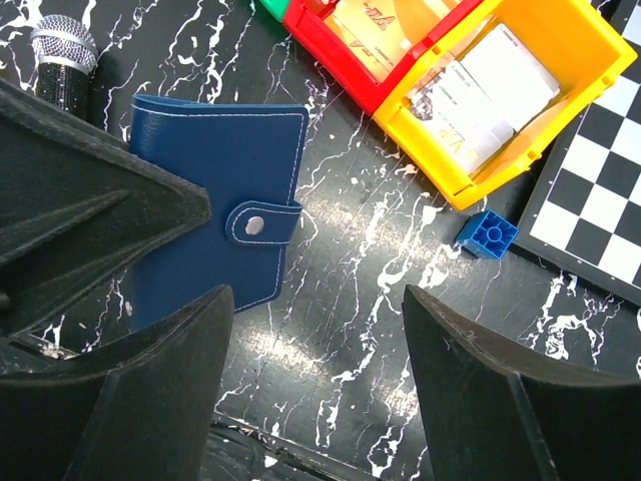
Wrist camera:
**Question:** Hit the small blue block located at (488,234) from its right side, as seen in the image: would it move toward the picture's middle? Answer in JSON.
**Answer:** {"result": "yes"}

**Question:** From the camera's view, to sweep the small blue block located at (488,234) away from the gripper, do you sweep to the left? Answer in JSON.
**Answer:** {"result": "no"}

